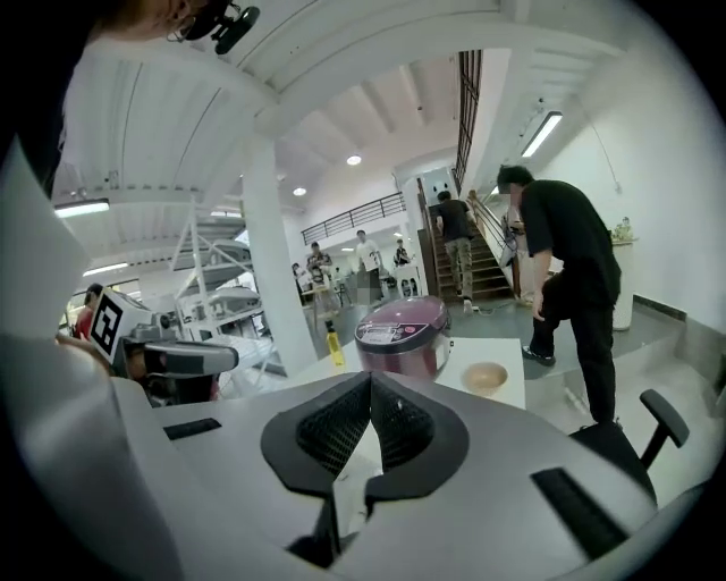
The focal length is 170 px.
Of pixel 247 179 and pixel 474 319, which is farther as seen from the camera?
pixel 474 319

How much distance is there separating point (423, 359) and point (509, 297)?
2719mm

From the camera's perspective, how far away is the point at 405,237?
261.15 inches

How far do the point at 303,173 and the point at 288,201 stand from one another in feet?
5.173

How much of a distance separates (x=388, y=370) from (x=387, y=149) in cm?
823.6

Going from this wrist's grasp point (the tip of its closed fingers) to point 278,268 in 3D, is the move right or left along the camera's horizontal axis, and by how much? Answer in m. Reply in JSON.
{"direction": "left", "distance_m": 0.769}

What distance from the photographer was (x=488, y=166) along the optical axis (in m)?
2.489

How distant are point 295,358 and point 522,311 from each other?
259.7 cm

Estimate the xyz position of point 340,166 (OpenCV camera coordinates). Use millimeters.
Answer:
(-1396, -5594, 6736)

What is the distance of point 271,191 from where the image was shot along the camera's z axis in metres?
1.274

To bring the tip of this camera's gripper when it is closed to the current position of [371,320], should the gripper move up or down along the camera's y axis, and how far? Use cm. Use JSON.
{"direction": "down", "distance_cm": 3.9}

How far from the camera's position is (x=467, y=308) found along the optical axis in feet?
7.350

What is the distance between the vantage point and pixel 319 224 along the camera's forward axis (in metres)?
7.703

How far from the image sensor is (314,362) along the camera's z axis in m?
1.498

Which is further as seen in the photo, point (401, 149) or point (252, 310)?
point (401, 149)

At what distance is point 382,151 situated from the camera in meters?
6.035

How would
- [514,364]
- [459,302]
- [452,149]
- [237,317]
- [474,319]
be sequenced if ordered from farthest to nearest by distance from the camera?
[452,149]
[459,302]
[474,319]
[237,317]
[514,364]

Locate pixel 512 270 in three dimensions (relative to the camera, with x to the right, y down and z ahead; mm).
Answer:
(2165, -285, 2192)

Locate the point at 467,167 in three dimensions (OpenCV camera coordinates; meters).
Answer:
(2.142, -2.712, 3.030)

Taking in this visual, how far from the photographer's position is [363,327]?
1.566 feet

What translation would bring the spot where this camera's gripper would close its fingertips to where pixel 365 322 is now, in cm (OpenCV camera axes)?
(-1.0, 4.6, 38.7)

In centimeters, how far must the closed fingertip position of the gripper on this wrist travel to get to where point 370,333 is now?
33.4

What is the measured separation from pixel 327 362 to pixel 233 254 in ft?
4.205

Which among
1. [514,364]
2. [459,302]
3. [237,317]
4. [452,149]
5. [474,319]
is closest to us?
[514,364]

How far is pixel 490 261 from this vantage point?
2877 millimetres

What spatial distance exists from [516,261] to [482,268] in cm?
76.8

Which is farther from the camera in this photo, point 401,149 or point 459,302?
point 401,149
